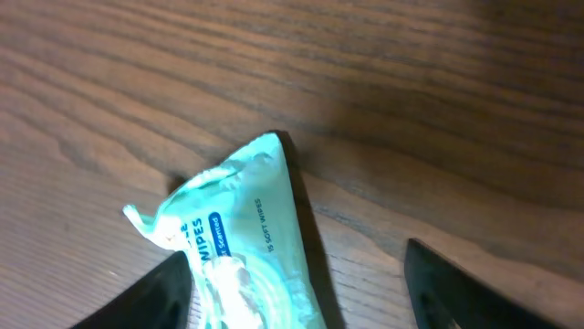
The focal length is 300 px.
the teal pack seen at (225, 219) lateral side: left
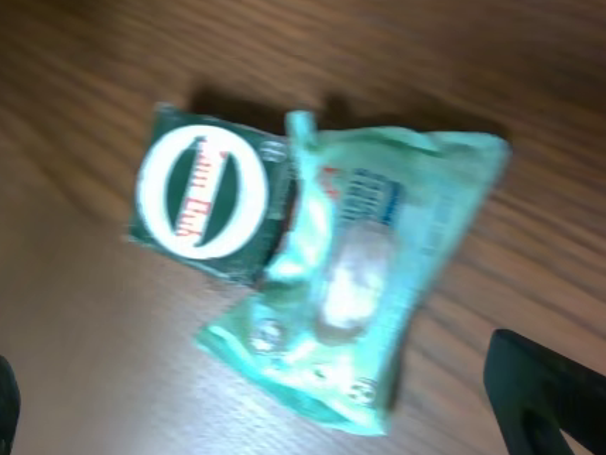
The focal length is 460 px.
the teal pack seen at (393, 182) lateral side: right
